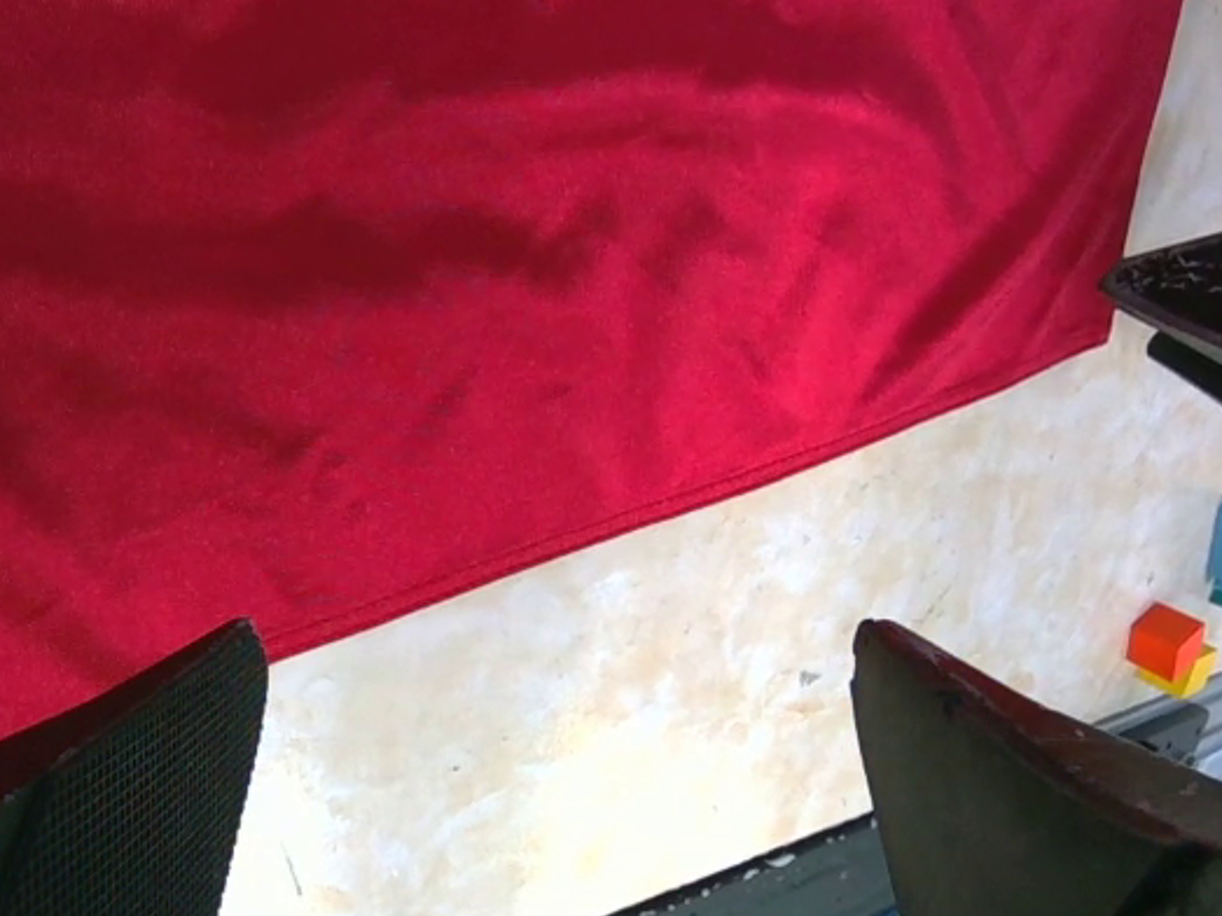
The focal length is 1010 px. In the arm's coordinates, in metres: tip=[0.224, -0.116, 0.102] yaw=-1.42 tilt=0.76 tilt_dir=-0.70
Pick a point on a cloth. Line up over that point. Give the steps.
Cloth: at (160, 295)
Going straight down, the gripper lands at: (316, 473)
Gap right in the picture ≈ -0.028 m
Gap up in the picture ≈ 0.042 m
Picture right, in the arm's axes = (cos(yaw), sin(yaw)) = (cos(-1.42), sin(-1.42)) = (0.150, -0.989)
Picture up, in the arm's axes = (-sin(yaw), cos(yaw)) = (0.989, 0.150)
Move = gap right × picture right + gap up × picture up = -0.028 × (0.150, -0.989) + 0.042 × (0.989, 0.150) = (0.037, 0.034) m
Goal = tip + move = (0.224, -0.116) + (0.037, 0.034) = (0.261, -0.082) m
Length of the move = √(0.037² + 0.034²) = 0.050 m
Lined up to begin with (within 0.02 m)? 0.050 ≥ 0.02, so no
